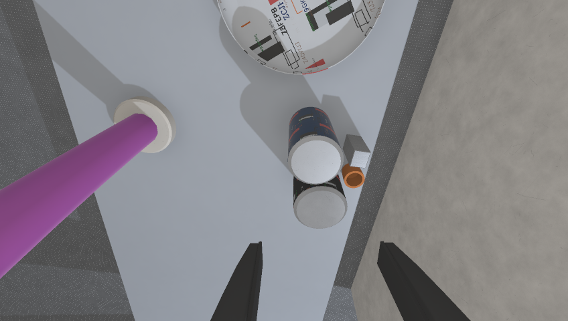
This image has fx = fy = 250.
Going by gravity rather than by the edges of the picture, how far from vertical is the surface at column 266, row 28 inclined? 90 degrees
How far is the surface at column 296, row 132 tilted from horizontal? 90 degrees
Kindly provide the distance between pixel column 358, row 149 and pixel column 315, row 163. 9.4 cm
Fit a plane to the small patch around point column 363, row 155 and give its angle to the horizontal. 1 degree
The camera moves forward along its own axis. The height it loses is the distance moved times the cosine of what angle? 28 degrees
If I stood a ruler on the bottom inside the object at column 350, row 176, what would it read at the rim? 2.4 cm
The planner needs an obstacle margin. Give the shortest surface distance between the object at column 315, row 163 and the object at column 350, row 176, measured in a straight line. 6.1 cm
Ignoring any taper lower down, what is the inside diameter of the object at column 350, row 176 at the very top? 2.6 cm
